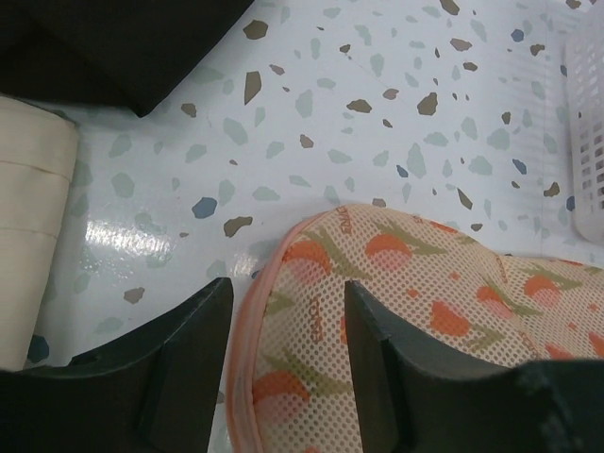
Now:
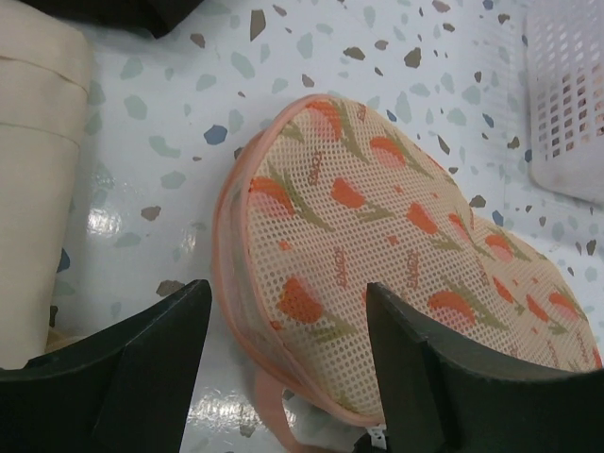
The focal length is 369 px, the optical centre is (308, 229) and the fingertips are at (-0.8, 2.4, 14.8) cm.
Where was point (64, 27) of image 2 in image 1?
[46, 117]
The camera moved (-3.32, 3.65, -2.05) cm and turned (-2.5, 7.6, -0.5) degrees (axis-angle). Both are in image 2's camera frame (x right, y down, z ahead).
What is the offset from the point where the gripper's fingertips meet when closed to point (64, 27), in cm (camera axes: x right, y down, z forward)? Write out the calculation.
Match in image 1: (46, 117)
Lens distortion: small
Without the rotation = (46, 117) rotated by (2.5, -7.6, 0.5) degrees = (-40, 82)
Shift in x = -40 - 64 = -104 px
Pixels from centre = -40 - 308 = -348 px
Depth = (focal length * move right - pixels from centre * move ahead) / shift = (369 * (-3.32) - (-348) * (-2.05)) / (-104) = (-1225.08 - 713.4) / (-104) = -1938.48 / (-104) = 18.6 cm
Right of the camera: about -12.4 cm
Down from the camera: about -10.3 cm
Offset = (right, down, depth) - fingertips = (-12.4, -10.3, 18.6) - (-0.8, 2.4, 14.8) = (-11.6, -12.7, 3.8) cm
Between the fingers? no
